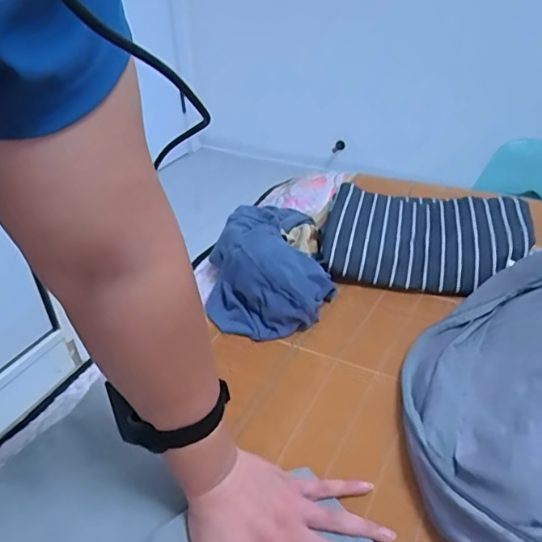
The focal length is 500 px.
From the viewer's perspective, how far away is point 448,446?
53.7cm

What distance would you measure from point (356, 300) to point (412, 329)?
0.099 m

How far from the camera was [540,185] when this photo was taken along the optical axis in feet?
4.848

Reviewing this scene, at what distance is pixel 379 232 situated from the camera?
0.824 meters

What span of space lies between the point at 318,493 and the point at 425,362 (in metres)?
0.233

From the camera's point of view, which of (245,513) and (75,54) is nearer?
(75,54)

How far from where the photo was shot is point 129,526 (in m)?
0.490

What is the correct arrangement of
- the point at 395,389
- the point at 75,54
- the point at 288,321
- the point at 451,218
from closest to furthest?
1. the point at 75,54
2. the point at 395,389
3. the point at 288,321
4. the point at 451,218

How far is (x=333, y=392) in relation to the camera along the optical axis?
63.6cm

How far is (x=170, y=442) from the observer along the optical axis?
43.2 cm

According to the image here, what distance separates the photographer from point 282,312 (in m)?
0.692

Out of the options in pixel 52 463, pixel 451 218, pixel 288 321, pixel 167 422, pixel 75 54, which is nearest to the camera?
pixel 75 54

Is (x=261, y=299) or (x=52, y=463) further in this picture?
(x=261, y=299)

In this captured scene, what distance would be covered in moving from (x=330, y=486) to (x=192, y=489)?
142 millimetres

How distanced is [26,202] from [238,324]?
18.08 inches

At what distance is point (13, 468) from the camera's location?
1.792 feet

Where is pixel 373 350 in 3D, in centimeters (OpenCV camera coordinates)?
(13.9, 10.8, 68.4)

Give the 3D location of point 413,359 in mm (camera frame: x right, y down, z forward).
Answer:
(186, 115, 655)

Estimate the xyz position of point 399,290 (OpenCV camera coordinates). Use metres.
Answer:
(0.194, 0.030, 0.760)

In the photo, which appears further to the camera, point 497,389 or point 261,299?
point 261,299

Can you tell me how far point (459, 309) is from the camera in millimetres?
697

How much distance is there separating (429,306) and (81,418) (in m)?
0.497

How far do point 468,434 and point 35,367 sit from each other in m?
1.075
